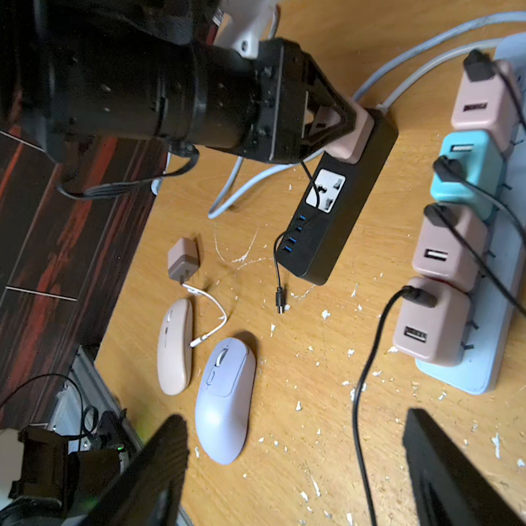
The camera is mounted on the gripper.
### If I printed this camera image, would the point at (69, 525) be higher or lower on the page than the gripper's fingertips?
Lower

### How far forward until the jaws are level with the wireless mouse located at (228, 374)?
18.3 cm

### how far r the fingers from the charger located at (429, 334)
11.1 cm

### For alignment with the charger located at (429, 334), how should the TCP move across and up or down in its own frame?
Right 6.9 cm / down 3.6 cm

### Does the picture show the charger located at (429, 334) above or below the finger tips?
Above

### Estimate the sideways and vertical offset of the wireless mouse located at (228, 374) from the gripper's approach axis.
Left 6.4 cm / down 17.8 cm

